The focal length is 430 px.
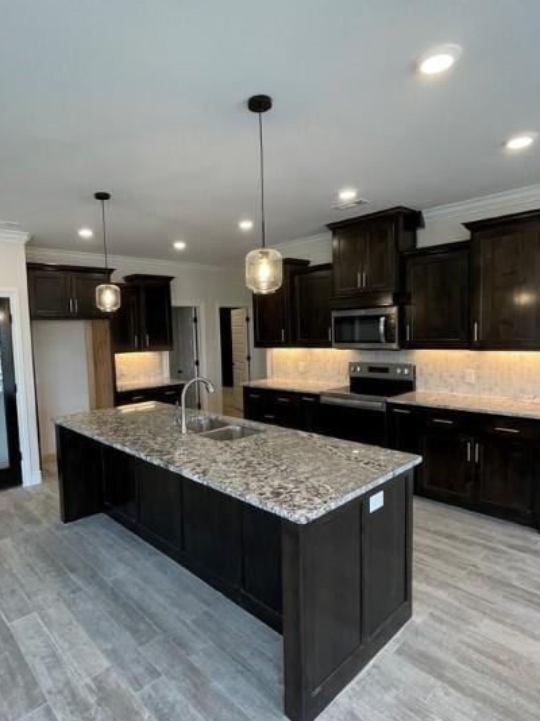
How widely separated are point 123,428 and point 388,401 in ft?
8.28

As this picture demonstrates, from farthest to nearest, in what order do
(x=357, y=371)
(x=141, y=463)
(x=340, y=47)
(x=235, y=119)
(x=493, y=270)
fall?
(x=357, y=371), (x=493, y=270), (x=141, y=463), (x=235, y=119), (x=340, y=47)

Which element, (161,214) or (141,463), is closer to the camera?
(141,463)

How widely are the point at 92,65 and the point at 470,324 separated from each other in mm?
3514

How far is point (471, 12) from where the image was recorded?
167 centimetres

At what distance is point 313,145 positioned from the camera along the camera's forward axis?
2.74 m

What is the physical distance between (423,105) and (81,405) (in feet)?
17.7

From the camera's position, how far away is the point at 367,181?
351cm

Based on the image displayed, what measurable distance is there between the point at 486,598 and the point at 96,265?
5.69 metres

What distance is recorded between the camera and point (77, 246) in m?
5.27

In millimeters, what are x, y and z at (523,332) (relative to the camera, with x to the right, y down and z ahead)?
(2051, -228, 3748)

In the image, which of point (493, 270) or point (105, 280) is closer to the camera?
point (493, 270)

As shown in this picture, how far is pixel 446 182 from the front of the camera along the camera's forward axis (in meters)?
3.65

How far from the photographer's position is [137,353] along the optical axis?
20.0ft

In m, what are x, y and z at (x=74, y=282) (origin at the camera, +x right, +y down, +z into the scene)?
(-2.41, -0.95, 5.08)

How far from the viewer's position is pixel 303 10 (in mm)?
1574

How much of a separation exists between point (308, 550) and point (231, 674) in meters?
0.86

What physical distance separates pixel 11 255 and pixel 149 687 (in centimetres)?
418

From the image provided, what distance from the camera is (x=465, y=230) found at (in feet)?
14.3

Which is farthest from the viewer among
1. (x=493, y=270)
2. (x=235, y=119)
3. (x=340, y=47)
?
(x=493, y=270)

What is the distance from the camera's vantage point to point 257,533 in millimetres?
2371

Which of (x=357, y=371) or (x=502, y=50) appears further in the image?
(x=357, y=371)

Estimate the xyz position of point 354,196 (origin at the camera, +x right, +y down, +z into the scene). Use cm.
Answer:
(72, -144, 387)
